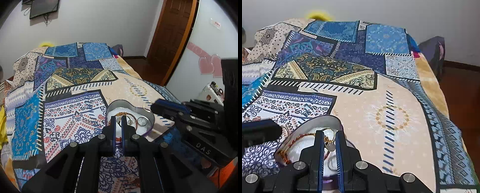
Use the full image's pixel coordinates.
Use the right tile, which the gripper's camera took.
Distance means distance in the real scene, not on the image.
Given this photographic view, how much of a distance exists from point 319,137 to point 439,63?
1.40 meters

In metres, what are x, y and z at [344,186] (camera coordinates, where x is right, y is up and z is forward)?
(-0.006, -0.045, 0.068)

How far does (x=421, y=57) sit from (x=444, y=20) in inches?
42.41

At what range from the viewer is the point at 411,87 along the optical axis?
1.513 feet

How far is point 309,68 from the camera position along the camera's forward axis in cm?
33.9

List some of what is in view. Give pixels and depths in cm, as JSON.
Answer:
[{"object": "tin", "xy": [329, 120], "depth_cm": 20.9}]

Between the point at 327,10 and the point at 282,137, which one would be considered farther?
the point at 327,10

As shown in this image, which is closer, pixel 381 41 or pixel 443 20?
pixel 381 41

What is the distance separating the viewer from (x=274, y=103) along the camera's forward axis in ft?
0.90

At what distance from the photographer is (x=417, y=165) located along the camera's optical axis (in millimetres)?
170

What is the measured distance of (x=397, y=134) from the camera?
0.21 m

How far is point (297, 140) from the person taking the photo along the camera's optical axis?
18.8 cm

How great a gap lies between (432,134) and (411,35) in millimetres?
1405

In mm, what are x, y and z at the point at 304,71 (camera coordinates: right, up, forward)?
(-128, 59, 331)

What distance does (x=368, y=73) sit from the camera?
0.35 m

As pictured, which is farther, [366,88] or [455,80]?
[455,80]

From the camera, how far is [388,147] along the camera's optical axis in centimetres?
19.5

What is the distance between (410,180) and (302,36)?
0.62 m
